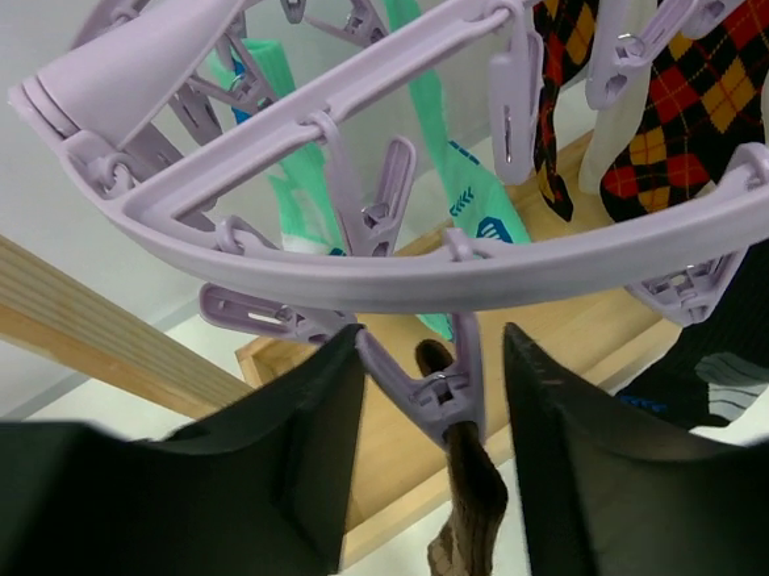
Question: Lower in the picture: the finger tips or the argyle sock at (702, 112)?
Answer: The finger tips

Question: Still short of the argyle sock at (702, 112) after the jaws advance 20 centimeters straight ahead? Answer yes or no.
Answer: Yes

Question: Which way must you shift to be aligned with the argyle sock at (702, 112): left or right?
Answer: right

